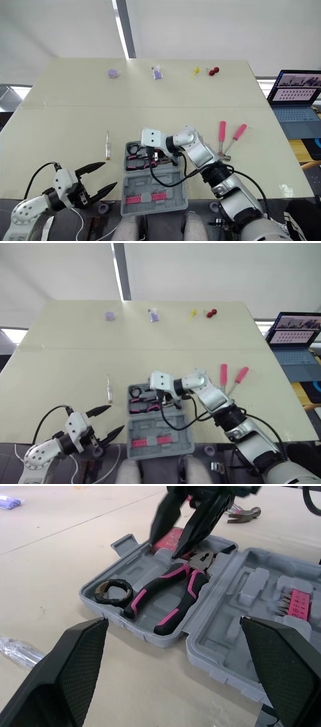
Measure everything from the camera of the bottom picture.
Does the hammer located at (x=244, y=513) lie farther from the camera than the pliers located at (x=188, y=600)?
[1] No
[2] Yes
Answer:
[2]
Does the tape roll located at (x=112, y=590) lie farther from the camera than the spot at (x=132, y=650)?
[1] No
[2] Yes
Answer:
[2]
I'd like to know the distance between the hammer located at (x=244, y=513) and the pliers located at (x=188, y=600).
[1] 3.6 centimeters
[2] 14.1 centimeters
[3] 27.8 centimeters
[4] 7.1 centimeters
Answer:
[3]
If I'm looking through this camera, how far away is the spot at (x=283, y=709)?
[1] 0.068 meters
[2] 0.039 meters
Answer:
[1]
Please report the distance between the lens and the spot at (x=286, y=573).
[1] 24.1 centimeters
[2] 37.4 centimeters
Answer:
[1]
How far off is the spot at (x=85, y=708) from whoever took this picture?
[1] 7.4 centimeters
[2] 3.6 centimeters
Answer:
[1]
